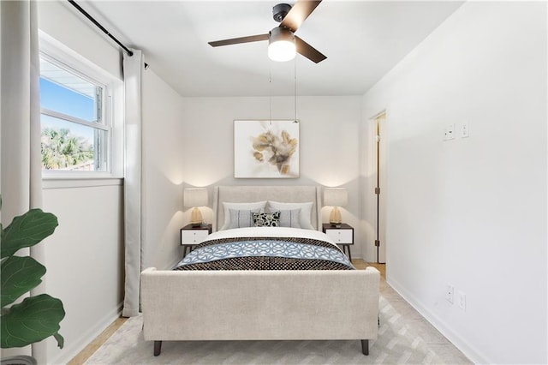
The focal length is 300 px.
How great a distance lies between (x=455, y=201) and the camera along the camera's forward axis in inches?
88.8

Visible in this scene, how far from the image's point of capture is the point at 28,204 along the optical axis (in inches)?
59.2

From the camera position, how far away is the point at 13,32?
4.78 feet

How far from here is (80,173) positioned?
2.36 meters

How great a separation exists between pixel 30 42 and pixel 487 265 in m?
2.93

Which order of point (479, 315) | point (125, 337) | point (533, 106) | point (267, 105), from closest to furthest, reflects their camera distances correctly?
point (533, 106) → point (479, 315) → point (125, 337) → point (267, 105)

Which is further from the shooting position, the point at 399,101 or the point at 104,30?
the point at 399,101

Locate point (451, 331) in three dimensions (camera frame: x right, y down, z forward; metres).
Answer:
(1.34, 1.12, 2.26)

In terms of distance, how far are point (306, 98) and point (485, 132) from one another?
284cm

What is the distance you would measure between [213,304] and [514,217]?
1904 mm

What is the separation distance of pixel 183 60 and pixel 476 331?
3.37 m

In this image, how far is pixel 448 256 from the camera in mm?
2342

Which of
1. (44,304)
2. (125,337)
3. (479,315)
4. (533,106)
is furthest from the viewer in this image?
(125,337)

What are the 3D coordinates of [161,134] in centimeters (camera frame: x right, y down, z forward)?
(-135, -57, 360)

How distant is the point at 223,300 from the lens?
6.60 feet

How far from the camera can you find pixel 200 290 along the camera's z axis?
2.01 m

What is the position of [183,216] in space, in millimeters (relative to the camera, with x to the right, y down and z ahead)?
(-1359, 509, 4516)

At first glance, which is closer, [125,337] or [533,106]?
[533,106]

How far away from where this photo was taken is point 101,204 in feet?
8.11

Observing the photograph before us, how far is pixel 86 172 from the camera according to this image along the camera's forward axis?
2.45m

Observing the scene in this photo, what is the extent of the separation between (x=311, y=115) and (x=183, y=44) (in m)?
2.26

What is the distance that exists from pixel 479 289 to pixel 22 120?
2.83 m

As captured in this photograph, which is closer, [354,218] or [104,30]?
[104,30]
